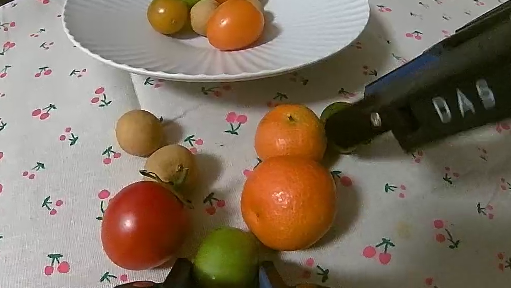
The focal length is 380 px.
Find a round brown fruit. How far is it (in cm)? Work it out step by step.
Pixel: (137, 128)
Edge pixels: (115, 133), (162, 133)
Size in pixels = 162 - 115 = 47 px
Physical size ~ 2.6 cm
Distance from the camera = focal length * physical size / size in pixels = 380 * 2.6 / 47 = 21.0 cm
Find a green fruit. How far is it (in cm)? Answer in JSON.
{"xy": [225, 266], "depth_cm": 14.4}
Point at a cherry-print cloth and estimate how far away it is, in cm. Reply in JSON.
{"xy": [7, 167], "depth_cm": 20.8}
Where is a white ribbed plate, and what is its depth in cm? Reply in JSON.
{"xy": [316, 5], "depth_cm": 25.4}
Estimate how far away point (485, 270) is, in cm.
16.5
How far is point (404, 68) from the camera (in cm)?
17.2
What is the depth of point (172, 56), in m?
0.223
